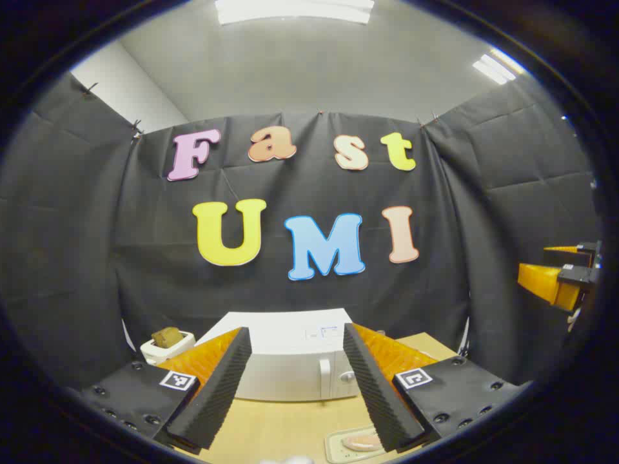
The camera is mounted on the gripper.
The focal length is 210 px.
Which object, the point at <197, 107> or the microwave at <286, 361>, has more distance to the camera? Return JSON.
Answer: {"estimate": "point at <197, 107>"}
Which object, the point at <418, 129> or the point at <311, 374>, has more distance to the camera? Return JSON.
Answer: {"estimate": "point at <418, 129>"}
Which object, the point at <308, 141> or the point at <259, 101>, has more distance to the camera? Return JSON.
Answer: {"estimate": "point at <259, 101>"}
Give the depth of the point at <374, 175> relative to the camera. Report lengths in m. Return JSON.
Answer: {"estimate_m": 1.064}
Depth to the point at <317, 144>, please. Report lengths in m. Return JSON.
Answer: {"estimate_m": 1.051}
